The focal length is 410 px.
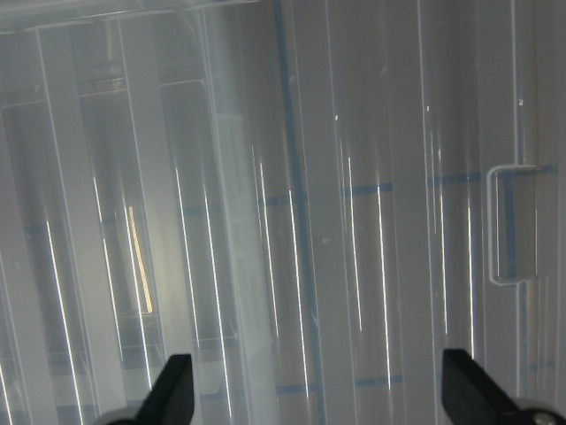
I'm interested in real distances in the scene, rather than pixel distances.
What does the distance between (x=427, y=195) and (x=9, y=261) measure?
0.51 m

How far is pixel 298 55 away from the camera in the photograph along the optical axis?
0.46m

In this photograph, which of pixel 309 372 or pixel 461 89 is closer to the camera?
pixel 461 89

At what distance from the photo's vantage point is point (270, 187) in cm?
47.9

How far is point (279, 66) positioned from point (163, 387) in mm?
401

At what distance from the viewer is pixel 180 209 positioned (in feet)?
1.58

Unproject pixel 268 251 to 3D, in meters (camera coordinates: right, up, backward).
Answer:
(-0.024, -0.050, -0.490)

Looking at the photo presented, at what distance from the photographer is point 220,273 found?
492 mm

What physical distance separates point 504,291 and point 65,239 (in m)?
0.53

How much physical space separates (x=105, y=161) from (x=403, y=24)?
37.2 centimetres

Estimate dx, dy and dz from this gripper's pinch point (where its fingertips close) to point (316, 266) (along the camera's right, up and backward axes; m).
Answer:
(0.023, -0.009, -0.331)

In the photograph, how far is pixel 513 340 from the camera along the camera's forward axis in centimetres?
49.6

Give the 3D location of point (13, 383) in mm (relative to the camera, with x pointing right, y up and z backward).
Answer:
(-350, -222, -516)

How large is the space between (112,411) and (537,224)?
569mm

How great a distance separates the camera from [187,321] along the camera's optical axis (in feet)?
1.65

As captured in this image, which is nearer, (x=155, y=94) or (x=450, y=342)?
(x=155, y=94)

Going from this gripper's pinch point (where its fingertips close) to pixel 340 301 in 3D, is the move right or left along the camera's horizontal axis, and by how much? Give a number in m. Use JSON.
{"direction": "right", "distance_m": 0.053}

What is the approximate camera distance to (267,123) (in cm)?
46.8

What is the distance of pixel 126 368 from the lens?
0.51 meters

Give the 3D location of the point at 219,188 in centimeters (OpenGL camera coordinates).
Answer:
(-7.9, 2.5, -47.3)

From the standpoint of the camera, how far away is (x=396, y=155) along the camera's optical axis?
470 mm

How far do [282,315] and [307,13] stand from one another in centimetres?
35.0

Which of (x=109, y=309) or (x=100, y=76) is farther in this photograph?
(x=109, y=309)

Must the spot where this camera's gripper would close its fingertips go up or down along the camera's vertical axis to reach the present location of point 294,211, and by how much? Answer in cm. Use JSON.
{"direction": "up", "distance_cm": 5.8}

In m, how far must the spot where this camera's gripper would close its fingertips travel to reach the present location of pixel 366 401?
0.41
